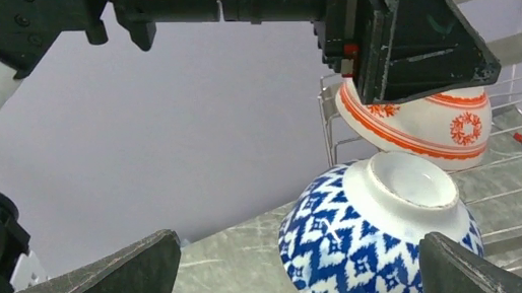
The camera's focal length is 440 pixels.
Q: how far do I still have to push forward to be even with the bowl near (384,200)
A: 4.7 centimeters
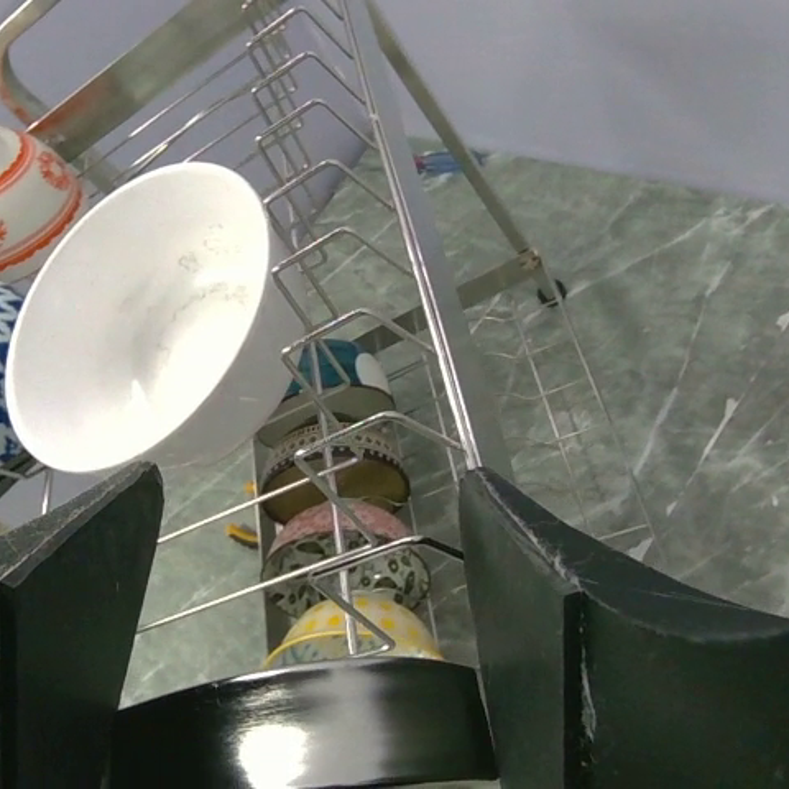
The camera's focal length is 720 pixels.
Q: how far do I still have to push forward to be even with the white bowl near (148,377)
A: 8.3 centimeters
